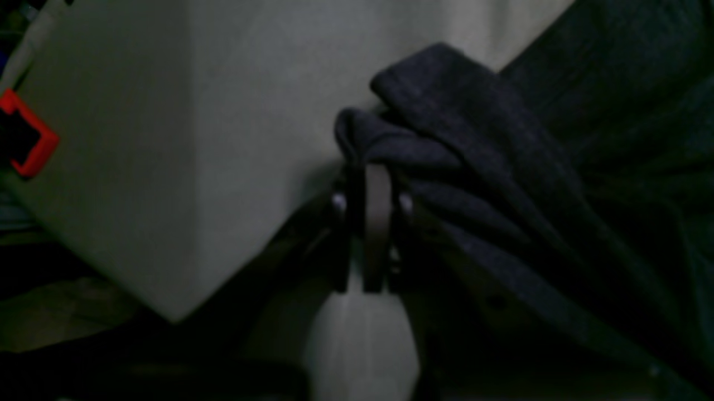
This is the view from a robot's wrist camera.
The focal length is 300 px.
How far is pixel (55,83) from where the picture was taken? Measure in cm.
roughly 17.4 cm
Guess how far pixel (532,293) is from the lens. Measure in cm.
roughly 14.8 cm
Can you estimate how far pixel (512,97) is from pixel (53,122)? Measure in cm.
roughly 25.3 cm
So which is further, pixel (56,298) or pixel (36,74)?
pixel (56,298)
Could you tell me how far apart pixel (94,130) and pixel (56,298) really are? Measure in cm.
roughly 118.0 cm
From where this photo was taken, how far away is pixel (94,130)? Measure in cm.
roughly 17.1 cm
Which has the larger distance to the camera, pixel (53,122) or pixel (512,97)?
pixel (53,122)
